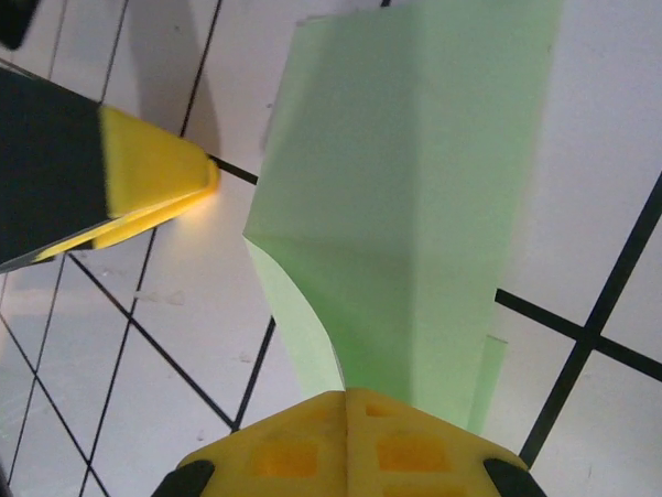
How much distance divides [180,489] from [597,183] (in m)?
0.113

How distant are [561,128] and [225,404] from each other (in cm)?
16.6

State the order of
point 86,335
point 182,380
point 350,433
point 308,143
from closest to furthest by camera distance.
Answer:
point 350,433 → point 308,143 → point 182,380 → point 86,335

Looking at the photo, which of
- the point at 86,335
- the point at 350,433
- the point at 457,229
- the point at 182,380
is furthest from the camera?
the point at 86,335

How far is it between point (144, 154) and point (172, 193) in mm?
15

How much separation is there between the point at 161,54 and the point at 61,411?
0.241m

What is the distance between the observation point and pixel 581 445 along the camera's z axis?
0.351 ft

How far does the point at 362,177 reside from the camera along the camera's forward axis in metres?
0.152

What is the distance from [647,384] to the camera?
0.328 ft

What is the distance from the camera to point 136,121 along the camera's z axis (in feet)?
0.459

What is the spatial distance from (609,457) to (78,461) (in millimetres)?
295

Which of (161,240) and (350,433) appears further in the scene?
(161,240)

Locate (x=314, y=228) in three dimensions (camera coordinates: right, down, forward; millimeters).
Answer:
(-6, -7, 163)

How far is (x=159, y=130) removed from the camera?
5.77 inches

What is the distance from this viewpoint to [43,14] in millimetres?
358

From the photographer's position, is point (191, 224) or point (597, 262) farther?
point (191, 224)

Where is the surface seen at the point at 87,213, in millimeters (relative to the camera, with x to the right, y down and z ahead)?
(-74, -11, 133)

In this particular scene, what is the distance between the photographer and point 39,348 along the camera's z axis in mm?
321

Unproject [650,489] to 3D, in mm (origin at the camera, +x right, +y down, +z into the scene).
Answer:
(74, 56, 98)

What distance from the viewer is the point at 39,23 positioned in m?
0.364

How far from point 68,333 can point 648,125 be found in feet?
1.073

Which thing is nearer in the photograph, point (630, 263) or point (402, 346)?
point (630, 263)

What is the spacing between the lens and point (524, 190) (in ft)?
0.392
